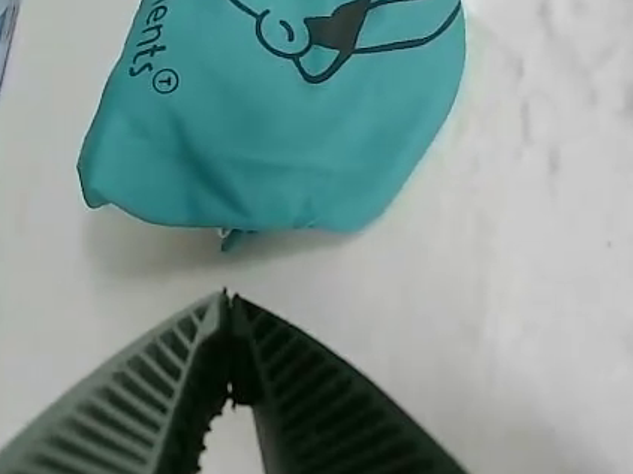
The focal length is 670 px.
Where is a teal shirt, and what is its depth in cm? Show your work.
Location: (283, 114)
Edges: (130, 31), (433, 139)
Size in pixels = sqrt((433 - 130)**2 + (139 - 31)**2) = 322 px
Actual size ~ 15.4 cm
Distance = focal length * actual size / size in pixels = 670 * 15.4 / 322 = 32.0 cm
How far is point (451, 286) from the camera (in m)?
0.278
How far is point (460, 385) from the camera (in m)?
0.266
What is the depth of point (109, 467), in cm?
8.8
